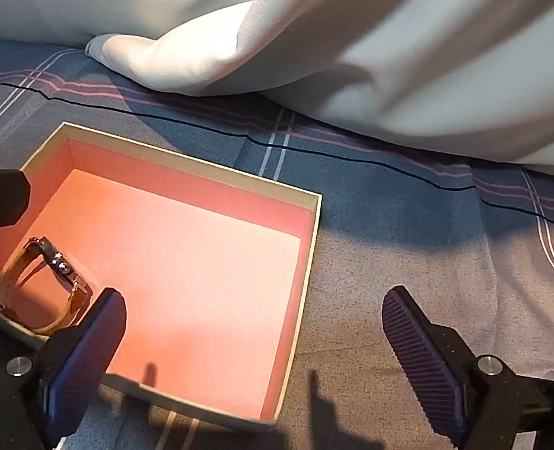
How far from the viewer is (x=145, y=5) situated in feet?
1.04

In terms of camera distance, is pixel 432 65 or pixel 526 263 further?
pixel 526 263

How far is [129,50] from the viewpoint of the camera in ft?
0.95

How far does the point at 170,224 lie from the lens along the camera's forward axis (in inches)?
10.28

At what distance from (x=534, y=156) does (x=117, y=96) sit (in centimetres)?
45.7

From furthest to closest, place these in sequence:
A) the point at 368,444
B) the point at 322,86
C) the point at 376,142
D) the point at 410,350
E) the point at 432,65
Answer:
the point at 376,142 > the point at 322,86 > the point at 432,65 > the point at 368,444 > the point at 410,350

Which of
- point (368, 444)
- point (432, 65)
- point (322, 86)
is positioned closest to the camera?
point (368, 444)

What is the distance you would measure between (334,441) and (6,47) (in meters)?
0.60

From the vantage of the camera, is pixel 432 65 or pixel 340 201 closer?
pixel 432 65

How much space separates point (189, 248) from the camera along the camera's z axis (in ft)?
0.83

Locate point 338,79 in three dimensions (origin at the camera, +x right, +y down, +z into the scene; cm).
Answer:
(4.9, -11.1, 26.4)

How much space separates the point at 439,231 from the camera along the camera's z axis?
0.973ft

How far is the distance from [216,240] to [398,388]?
0.534 feet

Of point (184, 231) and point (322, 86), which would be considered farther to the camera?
point (322, 86)

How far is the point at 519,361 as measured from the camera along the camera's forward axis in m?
0.22

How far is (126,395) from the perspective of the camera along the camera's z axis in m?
0.18

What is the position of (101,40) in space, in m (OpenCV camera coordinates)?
(-0.201, -0.211, 0.348)

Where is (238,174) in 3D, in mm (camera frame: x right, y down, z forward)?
(-25, -34, 240)

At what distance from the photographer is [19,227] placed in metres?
0.21

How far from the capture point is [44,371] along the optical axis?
68 mm

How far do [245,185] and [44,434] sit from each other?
20.7cm

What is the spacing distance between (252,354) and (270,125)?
0.22 metres

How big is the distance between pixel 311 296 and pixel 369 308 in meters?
0.04
